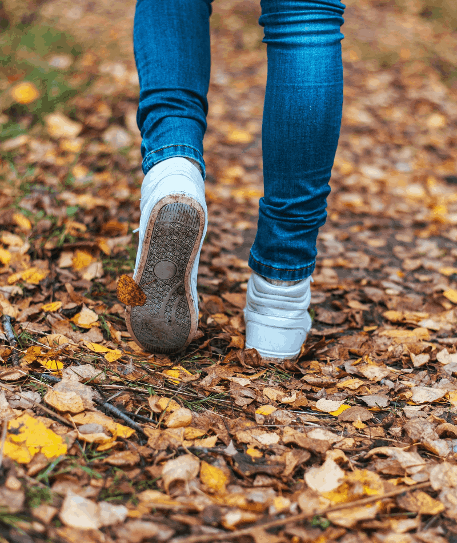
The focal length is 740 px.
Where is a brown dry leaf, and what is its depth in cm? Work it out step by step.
Position in the image: (90, 512)
Endpoints: (60, 510), (126, 516)
Size in the image = sqrt((126 - 60)^2 + (516 - 510)^2) = 66 px
Real size ≈ 7.5 cm
Distance = focal length * real size / size in the image = 740 * 7.5 / 66 = 84.1 cm
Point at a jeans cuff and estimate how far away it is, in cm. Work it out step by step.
Position in the image: (281, 271)
Endpoints: (249, 266), (311, 274)
Size in the image = sqrt((311 - 249)^2 + (274 - 266)^2) = 63 px
Real size ≈ 9.4 cm
Distance = focal length * real size / size in the image = 740 * 9.4 / 63 = 110.4 cm
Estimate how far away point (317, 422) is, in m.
1.030
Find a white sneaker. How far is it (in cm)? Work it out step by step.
Position in the image: (168, 256)
Endpoints: (161, 352), (177, 156)
Size in the image = sqrt((177 - 161)^2 + (352 - 156)^2) = 197 px
Real size ≈ 27.7 cm
Distance = focal length * real size / size in the image = 740 * 27.7 / 197 = 104.1 cm
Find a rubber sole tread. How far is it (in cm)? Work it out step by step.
Position in the image: (167, 281)
Endpoints: (156, 352), (178, 202)
Size in the image = sqrt((178 - 156)^2 + (352 - 202)^2) = 152 px
Real size ≈ 21.7 cm
Distance = focal length * real size / size in the image = 740 * 21.7 / 152 = 105.6 cm
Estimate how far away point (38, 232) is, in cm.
147.4
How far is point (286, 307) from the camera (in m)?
1.140
